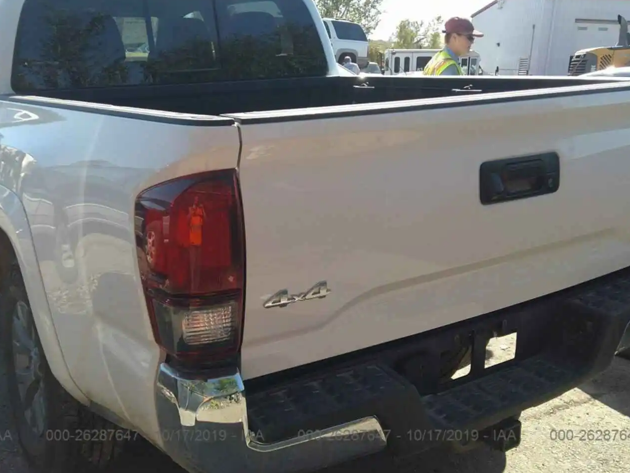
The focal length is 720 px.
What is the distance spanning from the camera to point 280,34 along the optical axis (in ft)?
13.8

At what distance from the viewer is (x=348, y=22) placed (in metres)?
25.7

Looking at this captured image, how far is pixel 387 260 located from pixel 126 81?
2.06 metres

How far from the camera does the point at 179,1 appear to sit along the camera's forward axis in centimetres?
386

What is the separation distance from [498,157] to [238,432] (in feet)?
3.95

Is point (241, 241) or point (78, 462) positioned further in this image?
point (78, 462)

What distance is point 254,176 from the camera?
1.87 m

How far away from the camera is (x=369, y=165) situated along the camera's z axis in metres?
2.06

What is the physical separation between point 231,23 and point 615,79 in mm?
2030

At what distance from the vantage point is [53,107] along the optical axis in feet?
8.16

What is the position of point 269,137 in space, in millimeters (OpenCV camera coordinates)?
(-118, -254, 1864)

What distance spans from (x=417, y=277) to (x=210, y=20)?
7.50 feet

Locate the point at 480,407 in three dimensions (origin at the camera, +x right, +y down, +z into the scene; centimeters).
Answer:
(55, 57, 241)

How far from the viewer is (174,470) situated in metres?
3.19

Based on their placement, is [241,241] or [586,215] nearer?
[241,241]

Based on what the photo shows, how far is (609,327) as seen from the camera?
264cm

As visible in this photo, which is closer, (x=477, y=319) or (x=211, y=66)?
(x=477, y=319)

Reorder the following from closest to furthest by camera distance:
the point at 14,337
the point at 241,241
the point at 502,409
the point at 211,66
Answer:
1. the point at 241,241
2. the point at 502,409
3. the point at 14,337
4. the point at 211,66

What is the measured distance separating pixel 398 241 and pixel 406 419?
531mm

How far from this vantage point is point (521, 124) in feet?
7.89

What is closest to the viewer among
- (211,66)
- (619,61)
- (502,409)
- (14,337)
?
(502,409)

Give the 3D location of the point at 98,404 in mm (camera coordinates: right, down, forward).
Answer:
(-736, 570, 2411)

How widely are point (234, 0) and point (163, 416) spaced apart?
2.77 meters
